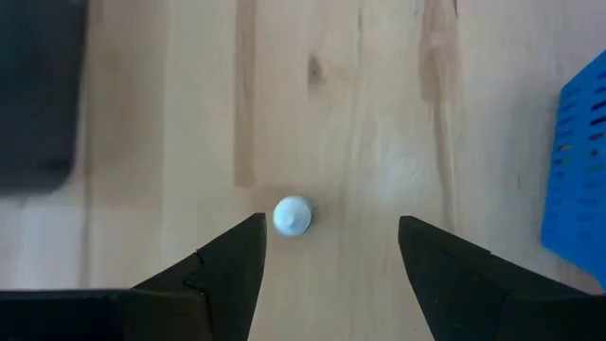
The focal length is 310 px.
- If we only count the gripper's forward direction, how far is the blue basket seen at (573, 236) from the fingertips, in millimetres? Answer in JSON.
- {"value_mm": 19}
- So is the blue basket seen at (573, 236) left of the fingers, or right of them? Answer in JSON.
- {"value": "right"}
